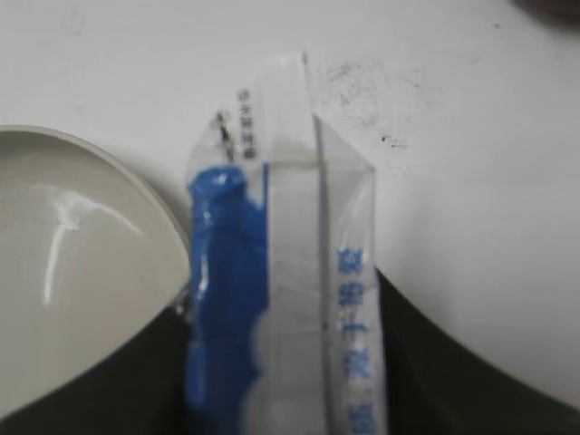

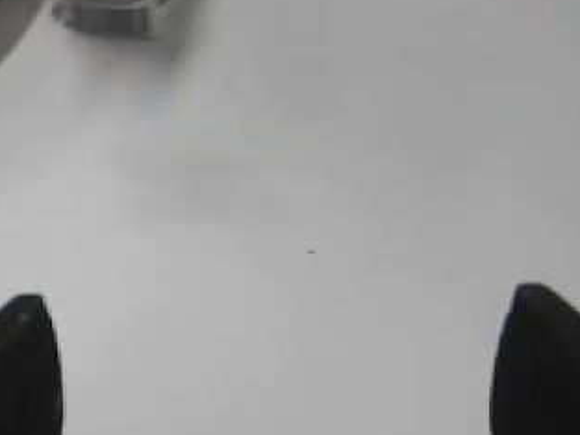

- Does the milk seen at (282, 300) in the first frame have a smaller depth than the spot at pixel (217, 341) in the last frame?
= yes
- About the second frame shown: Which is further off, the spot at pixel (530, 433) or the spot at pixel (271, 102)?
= spot at pixel (271, 102)
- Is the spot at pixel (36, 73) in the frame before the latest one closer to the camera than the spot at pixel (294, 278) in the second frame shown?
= yes
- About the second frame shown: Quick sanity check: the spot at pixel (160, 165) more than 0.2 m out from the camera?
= yes
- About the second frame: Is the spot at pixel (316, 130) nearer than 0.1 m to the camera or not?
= no
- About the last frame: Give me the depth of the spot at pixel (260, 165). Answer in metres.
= 0.327
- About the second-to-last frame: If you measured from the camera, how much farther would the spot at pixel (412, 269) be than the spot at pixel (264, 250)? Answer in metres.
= 0.097
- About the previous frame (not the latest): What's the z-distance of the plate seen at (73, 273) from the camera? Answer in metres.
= 0.210
